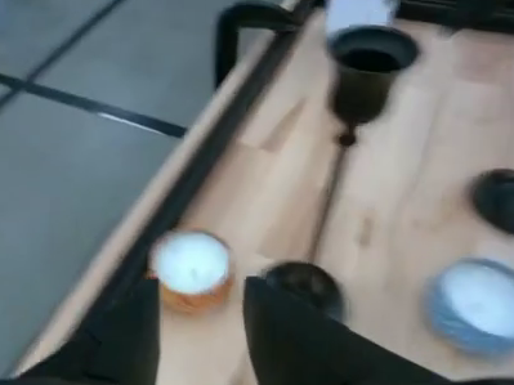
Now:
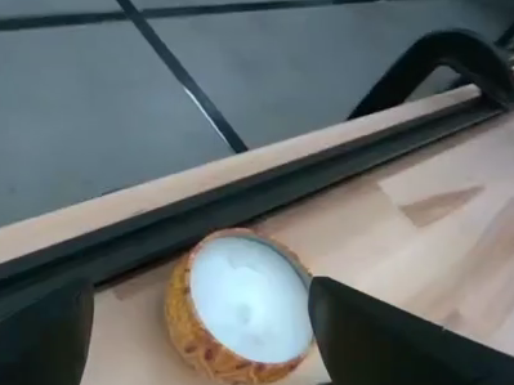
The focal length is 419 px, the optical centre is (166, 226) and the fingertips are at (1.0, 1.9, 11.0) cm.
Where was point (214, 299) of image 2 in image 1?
[176, 275]
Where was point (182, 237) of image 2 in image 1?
[143, 254]
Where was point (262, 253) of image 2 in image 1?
[187, 235]
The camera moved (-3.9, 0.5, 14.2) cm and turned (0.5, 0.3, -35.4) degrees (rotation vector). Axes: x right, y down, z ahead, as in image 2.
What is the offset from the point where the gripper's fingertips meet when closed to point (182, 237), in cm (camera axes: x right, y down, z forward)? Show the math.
In image 1: (143, 254)
Lens distortion: small
Corrected for the turn = (143, 254) rotated by (-0.5, -0.3, 35.4) degrees = (128, 238)
Disparity in x = 128 − 182 = -54 px
Pixels from centre = 128 − 166 = -38 px
Depth = (focal length × move right − pixels from centre × move ahead) / disparity = (419 × (-3.9) − (-38) × 14.2) / (-54) = (-1634.1 − (-539.6)) / (-54) = -1094.5 / (-54) = 20.3 cm
Right of the camera = (x − centre x) × depth / focal length = (182 − 166) × 20.3 / 419 = 0.8 cm
Down from the camera = (y − centre y) × depth / focal length = (237 − 226) × 20.3 / 419 = 0.5 cm
From the fingertips = (right, down, depth) − fingertips = (0.8, 0.5, 20.3) − (1.0, 1.9, 11.0) = (-0.2, -1.4, 9.3) cm
Between the fingers? no
